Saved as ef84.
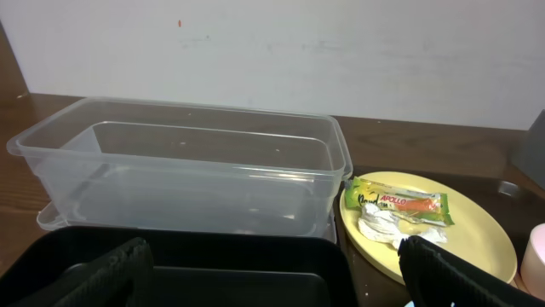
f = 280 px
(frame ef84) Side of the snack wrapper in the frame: right.
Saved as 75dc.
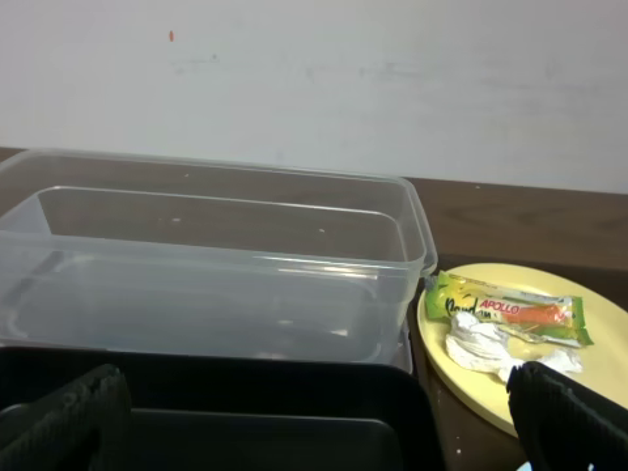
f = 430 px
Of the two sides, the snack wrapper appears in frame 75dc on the right.
